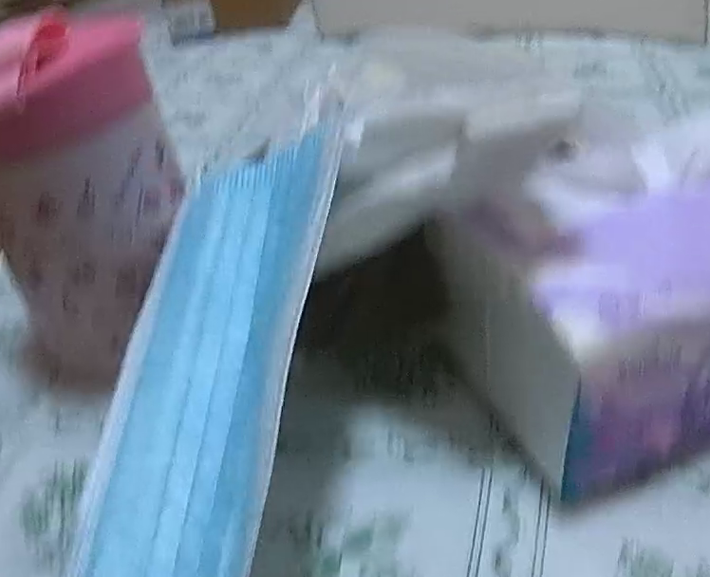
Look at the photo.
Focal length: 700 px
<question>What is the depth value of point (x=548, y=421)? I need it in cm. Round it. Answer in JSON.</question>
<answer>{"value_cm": 20}</answer>
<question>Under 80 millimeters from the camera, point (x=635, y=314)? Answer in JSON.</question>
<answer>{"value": false}</answer>
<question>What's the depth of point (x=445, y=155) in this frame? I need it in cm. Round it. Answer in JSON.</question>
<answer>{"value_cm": 19}</answer>
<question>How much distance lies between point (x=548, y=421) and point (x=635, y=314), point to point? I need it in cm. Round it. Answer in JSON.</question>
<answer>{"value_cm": 4}</answer>
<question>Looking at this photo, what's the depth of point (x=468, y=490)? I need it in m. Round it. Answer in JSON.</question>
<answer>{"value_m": 0.22}</answer>
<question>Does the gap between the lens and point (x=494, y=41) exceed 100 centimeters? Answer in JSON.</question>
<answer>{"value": false}</answer>
